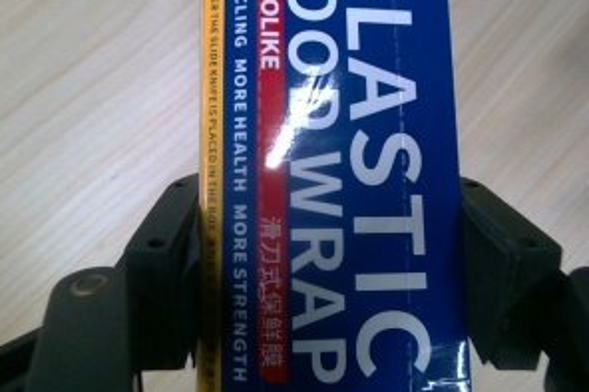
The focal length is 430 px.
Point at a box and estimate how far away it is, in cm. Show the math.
Pixel: (333, 339)
Edges: (201, 177), (458, 177)
Size in pixels = 458 - 201 = 257 px
Actual size ~ 5.2 cm
Depth = focal length * actual size / size in pixels = 430 * 5.2 / 257 = 8.7 cm
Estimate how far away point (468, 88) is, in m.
0.260
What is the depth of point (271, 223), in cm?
8.5
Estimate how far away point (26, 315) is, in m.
0.221
